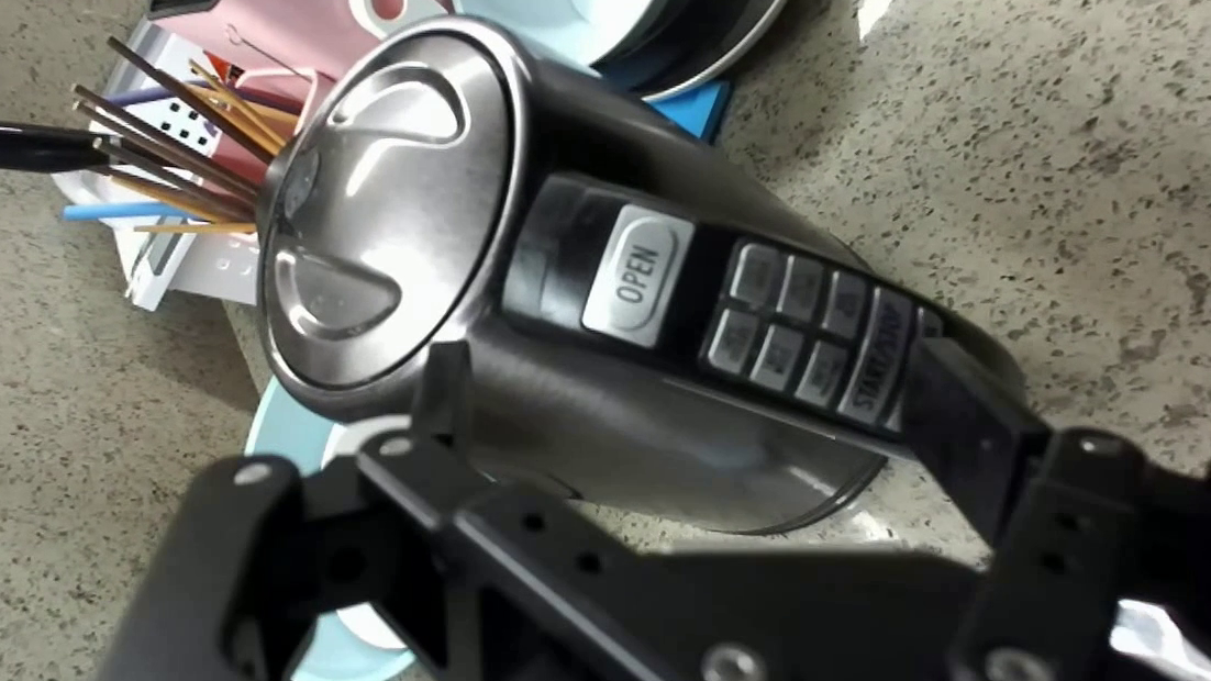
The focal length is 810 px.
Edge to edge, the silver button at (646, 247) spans 0.017 meters.
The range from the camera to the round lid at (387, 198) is 0.213 meters.
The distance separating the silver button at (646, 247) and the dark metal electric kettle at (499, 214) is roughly 0.035 meters.
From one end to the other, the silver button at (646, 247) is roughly 0.029 meters.
